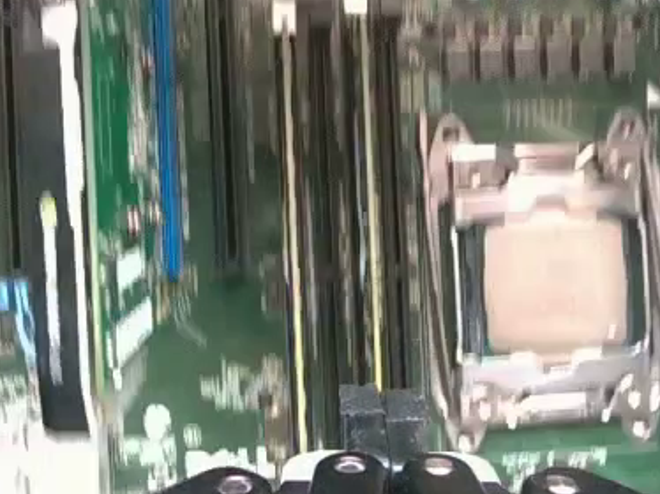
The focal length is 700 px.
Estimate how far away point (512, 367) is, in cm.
21.0
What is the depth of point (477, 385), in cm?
21.0
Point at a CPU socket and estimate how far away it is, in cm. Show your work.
Pixel: (549, 284)
Opposite edges: (535, 146), (558, 422)
Size in pixels = √((558 - 535)² + (422 - 146)²) = 277 px
Actual size ≈ 8.5 cm
Distance = focal length × actual size / size in pixels = 700 × 8.5 / 277 = 21.5 cm
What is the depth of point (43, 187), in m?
0.142
